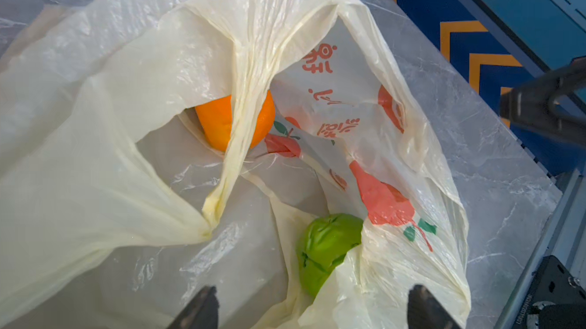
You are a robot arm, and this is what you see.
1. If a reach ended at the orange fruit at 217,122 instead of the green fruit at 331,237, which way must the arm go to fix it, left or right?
Right.
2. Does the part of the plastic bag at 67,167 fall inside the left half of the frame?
Yes.
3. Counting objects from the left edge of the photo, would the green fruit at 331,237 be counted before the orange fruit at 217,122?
No.
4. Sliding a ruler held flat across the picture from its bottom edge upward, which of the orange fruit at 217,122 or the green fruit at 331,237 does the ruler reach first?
The green fruit.
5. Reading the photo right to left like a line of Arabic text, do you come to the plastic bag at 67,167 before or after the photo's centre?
After.
